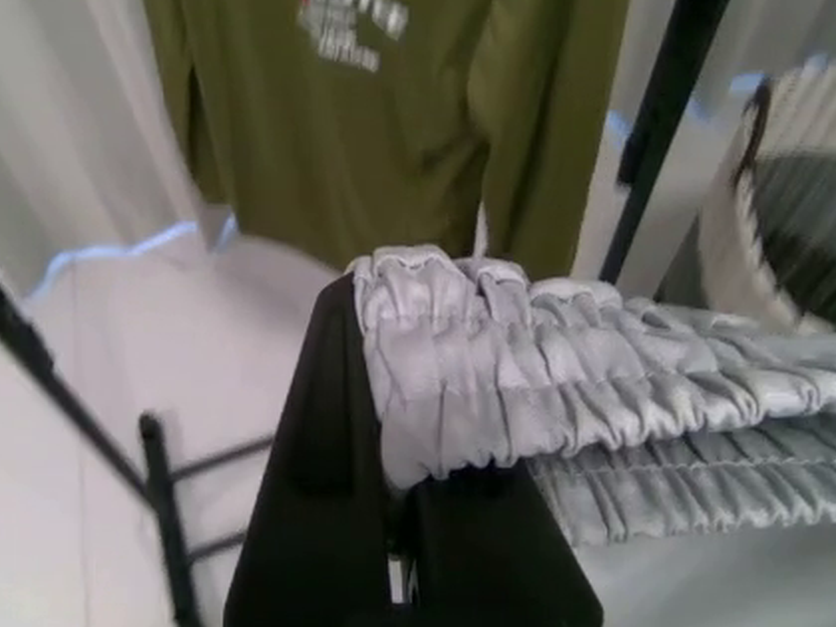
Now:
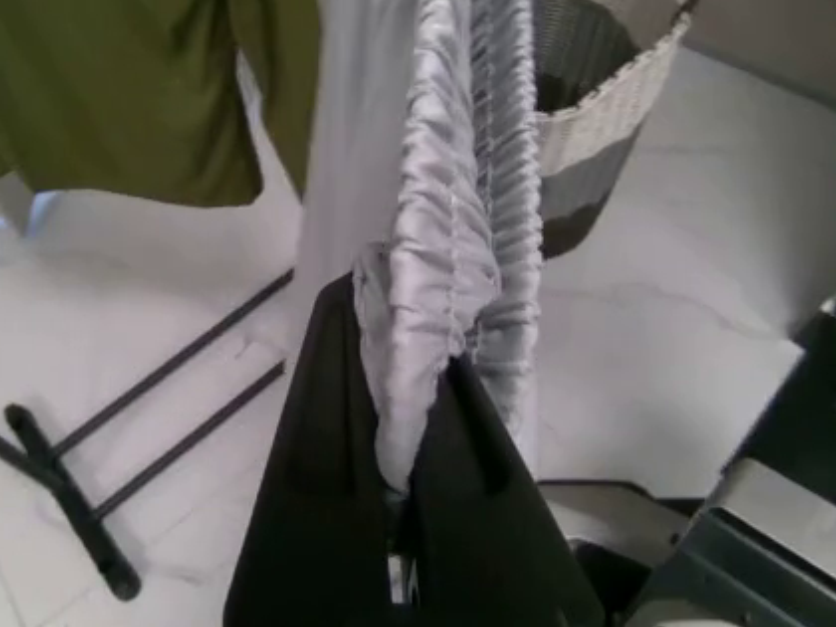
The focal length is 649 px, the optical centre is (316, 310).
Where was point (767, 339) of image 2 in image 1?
out of view
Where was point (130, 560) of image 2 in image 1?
[204, 616]
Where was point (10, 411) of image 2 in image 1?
[145, 419]
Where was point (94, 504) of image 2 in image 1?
[191, 544]
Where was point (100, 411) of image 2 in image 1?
[226, 450]
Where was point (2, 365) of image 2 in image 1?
[153, 369]
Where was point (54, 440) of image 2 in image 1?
[175, 465]
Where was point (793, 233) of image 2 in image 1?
out of view
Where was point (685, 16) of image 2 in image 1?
out of view
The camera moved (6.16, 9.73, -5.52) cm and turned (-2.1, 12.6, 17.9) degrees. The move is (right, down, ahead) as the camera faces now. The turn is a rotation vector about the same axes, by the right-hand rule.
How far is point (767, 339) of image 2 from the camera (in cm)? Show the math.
Match in image 1: out of view, so can't triangulate
Depth by eye: about 105.5 cm
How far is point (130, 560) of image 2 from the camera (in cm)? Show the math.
Match in image 1: (204, 616)
Lens distortion: small
Corrected for the turn = (204, 616) rotated by (2.1, -12.6, -17.9) degrees = (157, 644)
Disparity in y = 644 - 560 = 84 px
Pixels from centre = 644 - 310 = 334 px
Depth = (focal length * move down - pixels from centre * move ahead) / disparity = (649 * 9.73 - 334 * (-5.52)) / 84 = (6314.77 - (-1843.68)) / 84 = 8158.45 / 84 = 97.1 cm
